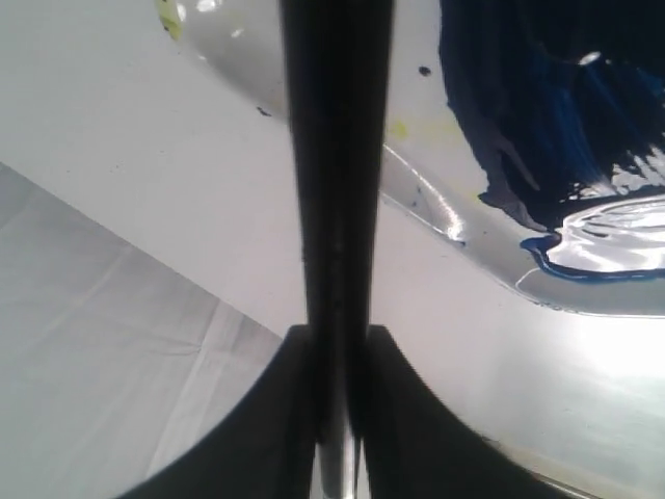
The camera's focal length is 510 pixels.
(1) How far back from pixel [257, 135] is pixel [117, 123] along the optical axis?
Solution: 0.043m.
(2) What's the depth to pixel [644, 136]?
Solution: It's about 0.123m away.
(3) Is pixel [457, 406] nearer to the camera than pixel [466, 109], or the other way round?
Solution: Pretty sure it's pixel [466, 109].
